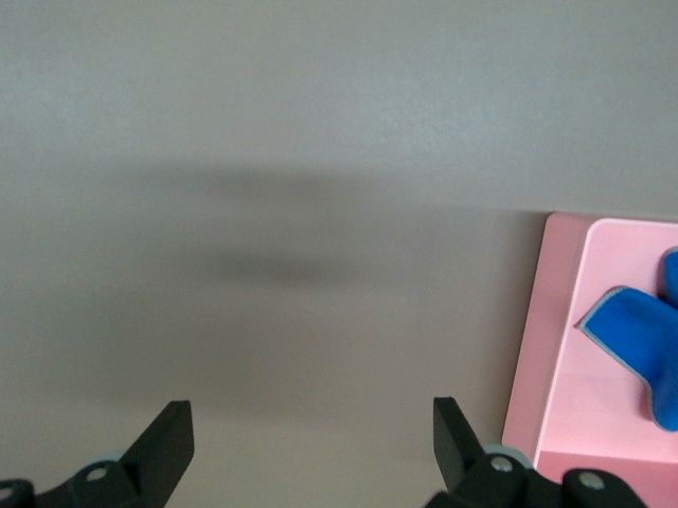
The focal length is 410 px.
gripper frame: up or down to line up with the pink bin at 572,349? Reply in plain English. It's down.
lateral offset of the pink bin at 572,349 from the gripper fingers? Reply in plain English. It's 285 millimeters right.
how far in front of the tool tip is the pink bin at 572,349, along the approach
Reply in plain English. Around 303 millimeters forward.
